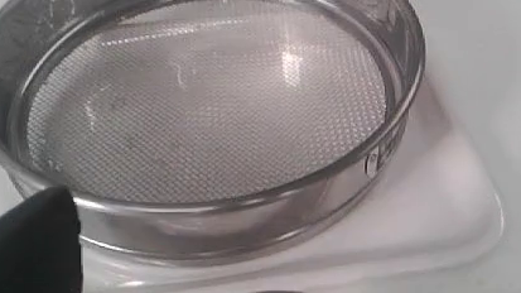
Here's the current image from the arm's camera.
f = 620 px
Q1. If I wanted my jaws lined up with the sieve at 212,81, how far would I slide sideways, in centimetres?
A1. I'd say 5.3 centimetres left.

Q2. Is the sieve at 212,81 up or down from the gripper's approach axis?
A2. It's down in the gripper's frame.

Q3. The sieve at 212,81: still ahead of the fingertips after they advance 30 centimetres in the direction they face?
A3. No

